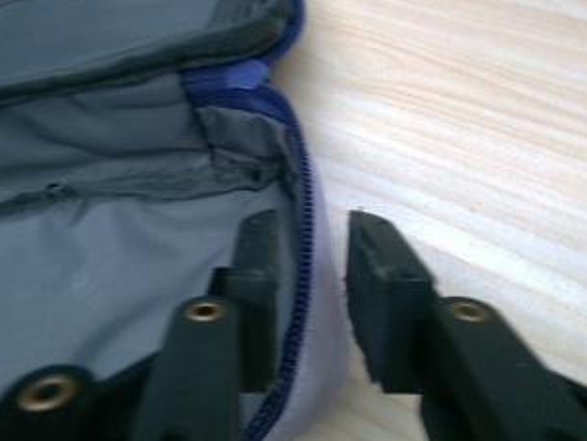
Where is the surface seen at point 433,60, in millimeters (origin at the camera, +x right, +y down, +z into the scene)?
(58, -66, 174)

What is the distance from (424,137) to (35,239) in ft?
0.54

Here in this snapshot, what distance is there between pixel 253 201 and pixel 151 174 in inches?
1.87

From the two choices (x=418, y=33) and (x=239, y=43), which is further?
(x=418, y=33)

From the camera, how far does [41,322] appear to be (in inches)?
6.28

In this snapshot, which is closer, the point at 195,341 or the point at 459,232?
the point at 195,341

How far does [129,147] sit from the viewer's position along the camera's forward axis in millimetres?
175

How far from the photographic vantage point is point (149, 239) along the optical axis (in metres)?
0.17

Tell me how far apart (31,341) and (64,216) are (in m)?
0.05

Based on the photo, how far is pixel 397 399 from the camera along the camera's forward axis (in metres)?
0.13

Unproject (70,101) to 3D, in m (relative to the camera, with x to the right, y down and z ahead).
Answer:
(-0.091, -0.049, 0.165)

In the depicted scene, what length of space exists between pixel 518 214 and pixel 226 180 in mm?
109

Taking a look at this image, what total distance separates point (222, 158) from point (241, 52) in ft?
0.14

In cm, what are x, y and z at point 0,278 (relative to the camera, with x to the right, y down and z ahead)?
(-12.2, 2.4, 16.9)

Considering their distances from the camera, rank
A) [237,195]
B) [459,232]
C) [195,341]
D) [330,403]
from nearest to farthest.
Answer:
1. [195,341]
2. [330,403]
3. [459,232]
4. [237,195]

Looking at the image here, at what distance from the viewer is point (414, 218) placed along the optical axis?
151 millimetres

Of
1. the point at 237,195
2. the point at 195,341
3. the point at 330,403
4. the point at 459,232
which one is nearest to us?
the point at 195,341

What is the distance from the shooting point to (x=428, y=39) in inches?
7.03

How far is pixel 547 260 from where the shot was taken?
5.57 inches

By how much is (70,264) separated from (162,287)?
4.2 centimetres

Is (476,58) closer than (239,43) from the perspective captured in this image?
No

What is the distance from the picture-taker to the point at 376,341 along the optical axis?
80 millimetres

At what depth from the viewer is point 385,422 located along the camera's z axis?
12.8 centimetres
